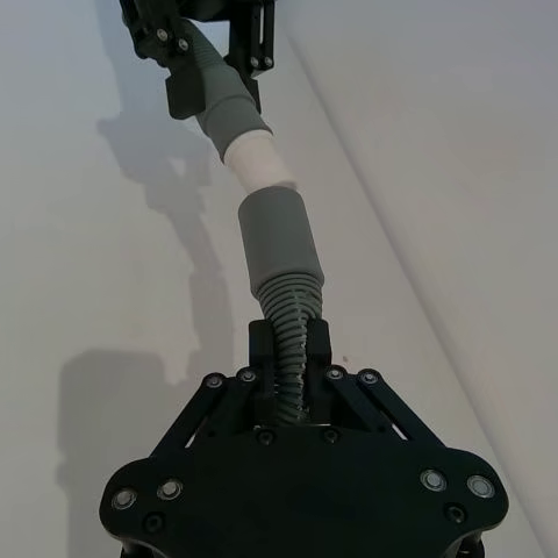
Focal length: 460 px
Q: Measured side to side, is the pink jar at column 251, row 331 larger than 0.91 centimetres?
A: No pink jar visible.
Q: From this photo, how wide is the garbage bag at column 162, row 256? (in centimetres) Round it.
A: Garbage bag not found.
Q: will need to grip the sleeve at column 254, row 157, how wide is it
(in centimetres) Round it.
A: 2
